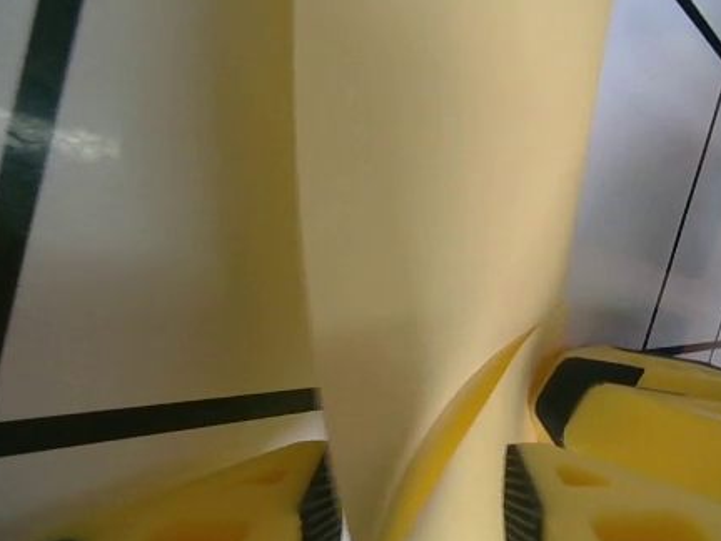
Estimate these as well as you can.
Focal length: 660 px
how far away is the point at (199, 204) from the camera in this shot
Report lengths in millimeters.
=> I'd say 79 millimeters.
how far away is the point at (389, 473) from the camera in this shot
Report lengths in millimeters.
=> I'd say 113 millimeters.
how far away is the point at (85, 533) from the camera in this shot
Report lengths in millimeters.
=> I'd say 72 millimeters.
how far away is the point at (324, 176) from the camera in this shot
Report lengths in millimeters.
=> I'd say 91 millimeters.
